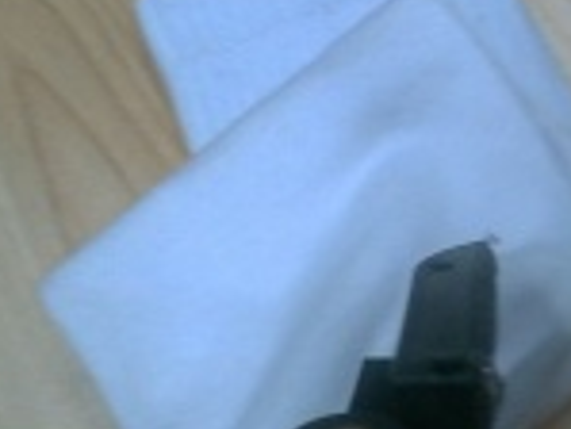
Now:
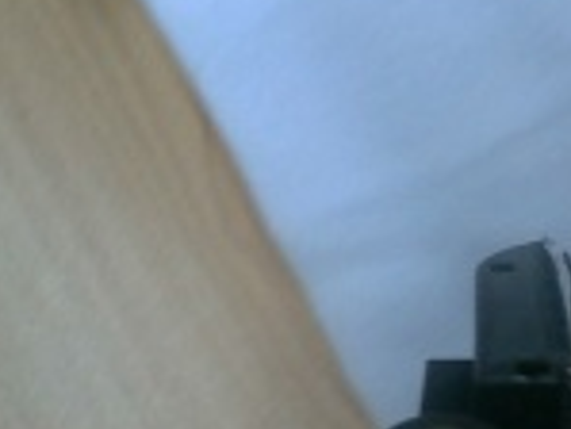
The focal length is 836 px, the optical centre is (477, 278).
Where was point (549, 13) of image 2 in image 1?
out of view
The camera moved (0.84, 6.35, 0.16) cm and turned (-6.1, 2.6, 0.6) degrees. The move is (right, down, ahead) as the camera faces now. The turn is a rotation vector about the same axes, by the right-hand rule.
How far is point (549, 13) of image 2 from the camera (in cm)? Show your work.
Same point in image 1: out of view, so can't triangulate
Depth by eye ≈ 13.6 cm
